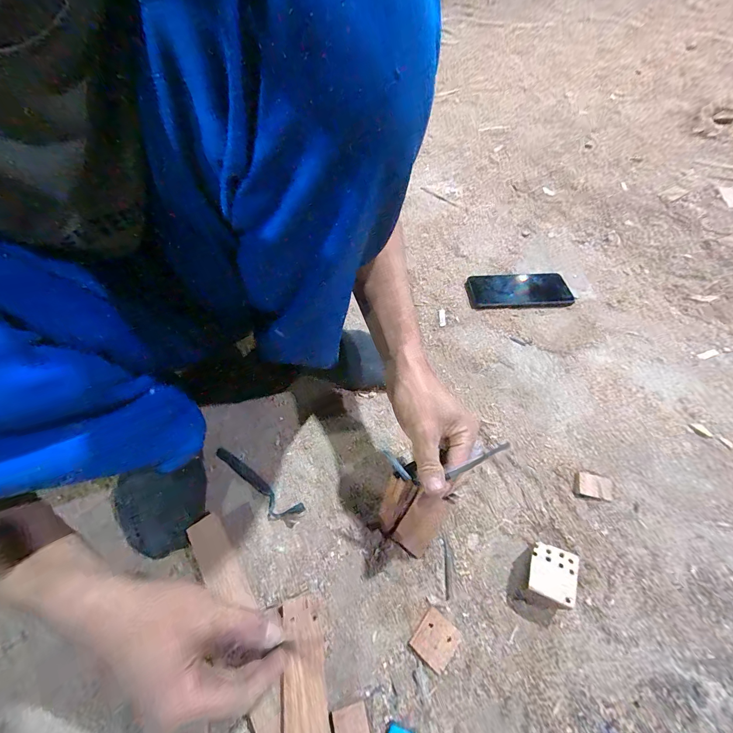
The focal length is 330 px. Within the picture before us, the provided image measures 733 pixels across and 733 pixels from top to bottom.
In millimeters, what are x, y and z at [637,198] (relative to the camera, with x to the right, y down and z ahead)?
(712, -440, 884)

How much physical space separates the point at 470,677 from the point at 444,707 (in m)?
0.033

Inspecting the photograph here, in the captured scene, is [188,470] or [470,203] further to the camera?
[470,203]

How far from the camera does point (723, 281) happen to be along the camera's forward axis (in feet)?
2.189

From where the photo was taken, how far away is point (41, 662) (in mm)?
331

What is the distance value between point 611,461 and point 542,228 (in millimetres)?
565

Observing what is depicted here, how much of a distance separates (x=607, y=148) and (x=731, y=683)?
1.347 metres

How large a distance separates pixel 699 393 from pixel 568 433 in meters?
0.213

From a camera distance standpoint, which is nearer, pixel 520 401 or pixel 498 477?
pixel 498 477

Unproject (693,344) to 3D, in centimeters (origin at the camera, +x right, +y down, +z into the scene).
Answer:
(52.4, -3.5, 54.0)

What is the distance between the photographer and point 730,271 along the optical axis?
2.232 ft

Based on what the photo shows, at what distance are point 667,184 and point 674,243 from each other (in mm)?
322

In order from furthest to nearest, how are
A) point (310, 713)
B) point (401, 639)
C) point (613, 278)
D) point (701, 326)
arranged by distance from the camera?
point (613, 278) > point (701, 326) > point (401, 639) > point (310, 713)

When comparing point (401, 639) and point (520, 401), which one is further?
point (520, 401)

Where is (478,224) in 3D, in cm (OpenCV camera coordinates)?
(25.5, -32.5, 77.1)

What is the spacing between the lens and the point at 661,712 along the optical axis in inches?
11.36

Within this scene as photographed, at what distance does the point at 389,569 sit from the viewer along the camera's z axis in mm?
359

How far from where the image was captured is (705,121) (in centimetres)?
119.6

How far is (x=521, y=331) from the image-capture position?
55.0cm

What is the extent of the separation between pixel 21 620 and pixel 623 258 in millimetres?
1104

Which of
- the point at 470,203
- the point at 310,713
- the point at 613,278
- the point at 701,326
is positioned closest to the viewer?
the point at 310,713

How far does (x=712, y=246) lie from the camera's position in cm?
75.3

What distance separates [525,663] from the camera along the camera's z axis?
0.309m
